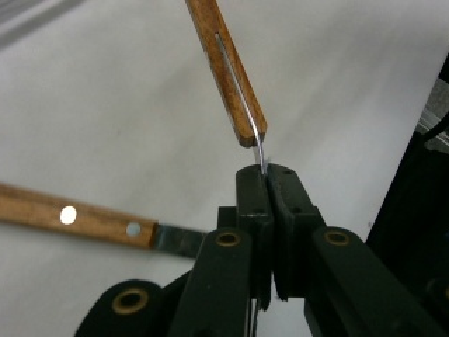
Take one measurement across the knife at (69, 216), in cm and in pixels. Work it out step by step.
True span ≈ 1.3 cm
Edges: (67, 232), (73, 200)
Span in pixels = sqrt((73 - 67)^2 + (232 - 200)^2) = 33 px
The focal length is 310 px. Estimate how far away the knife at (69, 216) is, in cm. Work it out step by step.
Depth = focal length * true span / span in pixels = 310 * 1.3 / 33 = 12.2 cm
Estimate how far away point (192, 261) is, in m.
0.145
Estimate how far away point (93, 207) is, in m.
0.132
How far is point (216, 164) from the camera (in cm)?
16.6
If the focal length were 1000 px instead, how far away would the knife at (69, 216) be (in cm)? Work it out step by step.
Depth = focal length * true span / span in pixels = 1000 * 1.3 / 33 = 39.4 cm
